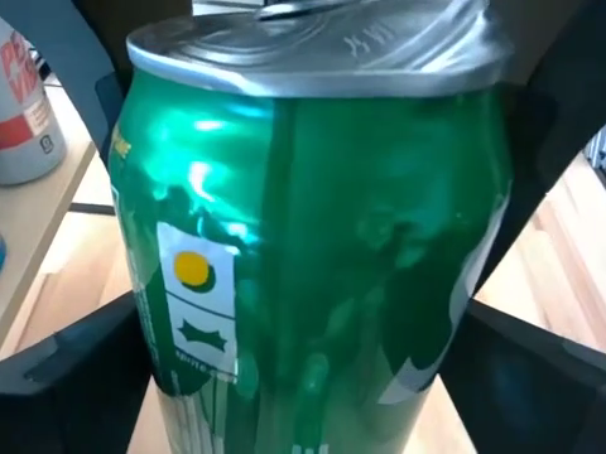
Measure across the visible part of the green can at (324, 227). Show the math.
Actual span: about 6.1 cm
Opposite edges: (120, 227), (498, 227)
Apparent span = 498 - 120 = 378 px
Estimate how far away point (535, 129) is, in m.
0.068
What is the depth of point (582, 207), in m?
0.458
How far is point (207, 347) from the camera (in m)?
0.069
